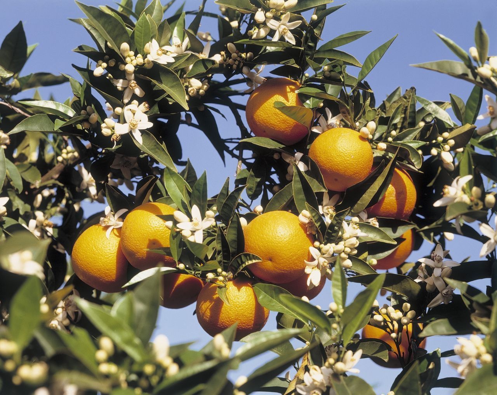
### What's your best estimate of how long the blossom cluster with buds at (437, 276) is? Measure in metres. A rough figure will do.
0.06

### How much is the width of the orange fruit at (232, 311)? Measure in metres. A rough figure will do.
0.07

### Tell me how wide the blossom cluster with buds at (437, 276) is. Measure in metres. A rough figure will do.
0.04

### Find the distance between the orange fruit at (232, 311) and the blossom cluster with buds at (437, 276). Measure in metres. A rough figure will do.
0.21

